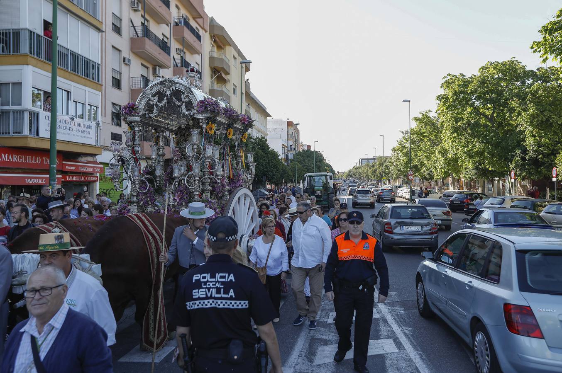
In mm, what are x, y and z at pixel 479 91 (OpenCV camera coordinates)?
(13190, -6326, 28781)

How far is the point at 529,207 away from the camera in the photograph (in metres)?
17.9

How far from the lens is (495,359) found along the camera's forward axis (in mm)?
4023

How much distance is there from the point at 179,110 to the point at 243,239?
3.42 m

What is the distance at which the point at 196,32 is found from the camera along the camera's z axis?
33469 mm

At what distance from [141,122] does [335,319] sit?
19.7 feet

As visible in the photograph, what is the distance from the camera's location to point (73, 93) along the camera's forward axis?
59.7ft

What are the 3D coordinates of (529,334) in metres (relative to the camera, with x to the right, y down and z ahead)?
(2.13, 1.27, 3.73)

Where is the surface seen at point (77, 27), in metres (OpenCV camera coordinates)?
(-8.72, -6.81, 18.59)

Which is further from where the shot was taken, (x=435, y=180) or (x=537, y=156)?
(x=435, y=180)

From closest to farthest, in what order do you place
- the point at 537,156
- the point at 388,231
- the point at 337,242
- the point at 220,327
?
the point at 220,327 → the point at 337,242 → the point at 388,231 → the point at 537,156

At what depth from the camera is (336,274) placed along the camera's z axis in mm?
4828

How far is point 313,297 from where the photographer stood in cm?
629

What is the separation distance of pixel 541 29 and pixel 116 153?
52.4 feet

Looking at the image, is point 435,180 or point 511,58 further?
point 435,180

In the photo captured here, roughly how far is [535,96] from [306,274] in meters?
23.9

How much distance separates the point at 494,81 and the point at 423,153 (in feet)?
73.7

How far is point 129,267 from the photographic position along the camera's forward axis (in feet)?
16.9

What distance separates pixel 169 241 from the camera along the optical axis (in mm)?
6512

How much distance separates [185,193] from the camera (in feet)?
28.3

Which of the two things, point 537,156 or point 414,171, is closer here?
point 537,156

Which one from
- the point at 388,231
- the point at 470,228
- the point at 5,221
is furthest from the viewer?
the point at 388,231

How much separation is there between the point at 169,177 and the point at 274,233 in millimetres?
3928
